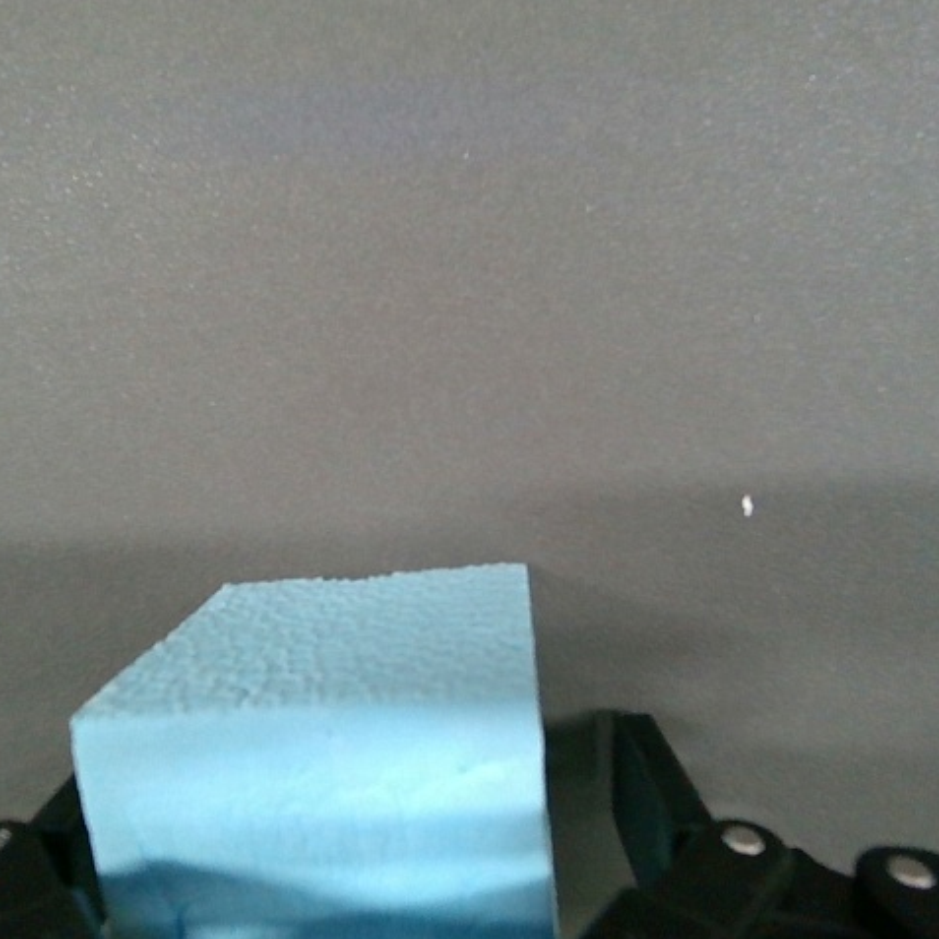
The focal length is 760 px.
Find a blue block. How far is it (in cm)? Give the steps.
Position in the image: (312, 768)
Opposite edges: (79, 786), (543, 751)
Span in the image = sqrt((543 - 79)^2 + (786 - 751)^2) = 465 px
Actual span ≈ 6.1 cm
Distance from the camera = focal length * actual span / span in the image = 760 * 6.1 / 465 = 10.0 cm
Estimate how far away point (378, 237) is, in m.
0.141
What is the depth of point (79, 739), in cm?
9.9
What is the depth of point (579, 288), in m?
0.140
